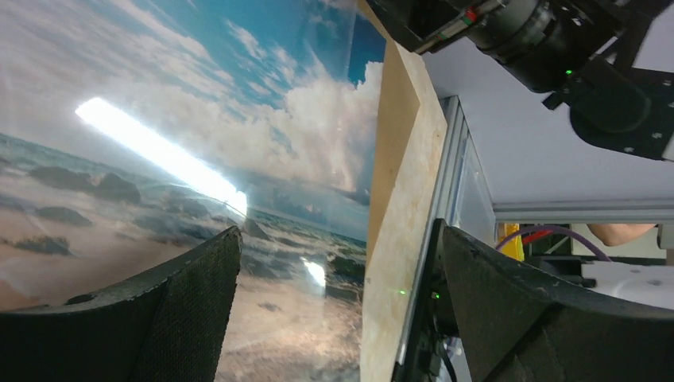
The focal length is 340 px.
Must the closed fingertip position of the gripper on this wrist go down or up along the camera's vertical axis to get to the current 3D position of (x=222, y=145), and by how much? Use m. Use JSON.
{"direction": "up", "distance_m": 0.042}

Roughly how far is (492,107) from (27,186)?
1.808ft

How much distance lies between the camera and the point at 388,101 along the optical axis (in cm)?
32.5

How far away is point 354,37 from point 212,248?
226 millimetres

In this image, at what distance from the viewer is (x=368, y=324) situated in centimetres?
28.5

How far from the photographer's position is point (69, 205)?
0.383 ft

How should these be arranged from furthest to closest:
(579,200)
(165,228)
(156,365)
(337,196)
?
(579,200)
(337,196)
(165,228)
(156,365)

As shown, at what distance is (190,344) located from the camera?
97 millimetres

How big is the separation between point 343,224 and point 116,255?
0.15m

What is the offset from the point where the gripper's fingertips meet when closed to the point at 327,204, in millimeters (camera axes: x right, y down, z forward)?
(-10, -10, 91)

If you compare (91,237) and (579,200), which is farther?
(579,200)

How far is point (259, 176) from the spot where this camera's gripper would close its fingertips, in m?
0.07

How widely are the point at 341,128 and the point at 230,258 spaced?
0.494 feet

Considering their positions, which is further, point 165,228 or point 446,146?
point 446,146

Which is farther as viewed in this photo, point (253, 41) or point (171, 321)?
point (253, 41)

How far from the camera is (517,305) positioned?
8.5 centimetres

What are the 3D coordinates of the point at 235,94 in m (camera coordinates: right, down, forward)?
(-0.056, -0.050, 0.179)

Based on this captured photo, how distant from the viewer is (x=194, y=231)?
0.507 feet

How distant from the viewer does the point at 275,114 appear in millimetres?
202

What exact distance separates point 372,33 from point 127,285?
287 millimetres

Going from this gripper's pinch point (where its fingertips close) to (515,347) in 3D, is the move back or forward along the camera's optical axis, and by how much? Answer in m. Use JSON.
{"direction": "back", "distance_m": 0.063}

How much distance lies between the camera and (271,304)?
0.624ft

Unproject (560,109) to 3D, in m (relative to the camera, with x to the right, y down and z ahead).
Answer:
(0.315, -0.118, 0.492)

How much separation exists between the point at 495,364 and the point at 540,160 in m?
0.58

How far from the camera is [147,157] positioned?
139mm

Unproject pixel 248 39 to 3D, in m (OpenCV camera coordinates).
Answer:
(-0.052, -0.083, 0.188)

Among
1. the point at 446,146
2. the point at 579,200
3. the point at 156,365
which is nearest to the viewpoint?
the point at 156,365
